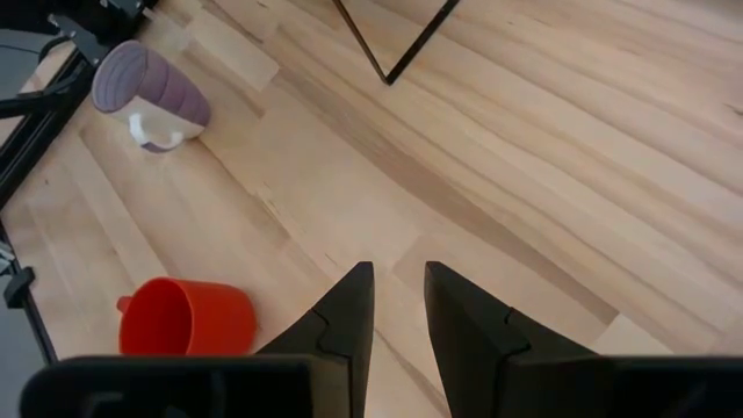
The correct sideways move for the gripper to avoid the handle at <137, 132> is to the right.
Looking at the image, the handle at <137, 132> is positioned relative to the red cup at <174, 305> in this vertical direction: up.
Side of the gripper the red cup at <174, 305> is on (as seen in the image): left
